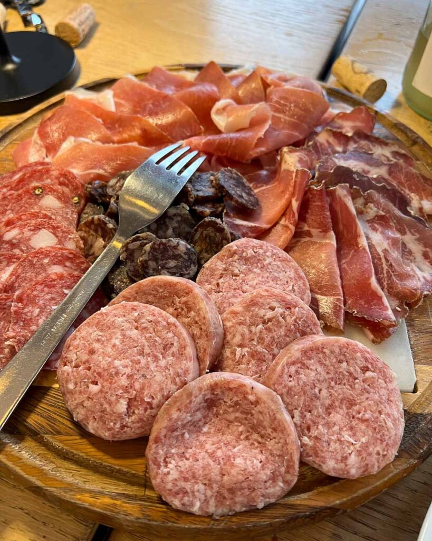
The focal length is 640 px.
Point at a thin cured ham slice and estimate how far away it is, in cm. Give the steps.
Position in the image: (358, 270)
Opposite edges: (335, 188), (378, 343)
Span in pixels = √((378 − 335)² + (343 − 188)²) = 161 px
Actual span ≈ 8.3 cm
Depth = focal length × actual span / span in pixels = 640 × 8.3 / 161 = 33.0 cm
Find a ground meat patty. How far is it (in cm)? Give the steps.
Position in the image: (222, 446)
Opposite edges: (148, 460), (295, 433)
Span in pixels = √((295 − 148)² + (460 − 433)²) = 149 px
Actual span ≈ 6.0 cm
Depth = focal length × actual span / span in pixels = 640 × 6.0 / 149 = 25.8 cm
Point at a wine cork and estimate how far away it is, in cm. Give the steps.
Position in the image: (358, 79)
Opposite edges: (334, 62), (382, 94)
Span in pixels = √((382 − 334)² + (94 − 62)²) = 58 px
Actual span ≈ 4.1 cm
Depth = focal length × actual span / span in pixels = 640 × 4.1 / 58 = 45.2 cm
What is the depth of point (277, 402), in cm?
25.7
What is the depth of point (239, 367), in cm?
28.0
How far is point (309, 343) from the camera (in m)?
0.27
